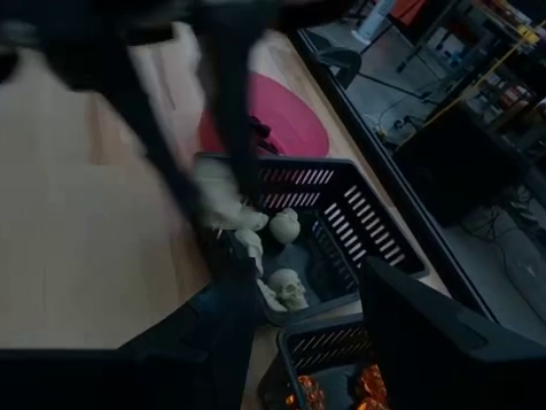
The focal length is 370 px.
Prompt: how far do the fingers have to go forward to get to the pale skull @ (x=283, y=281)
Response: 11.4 centimetres

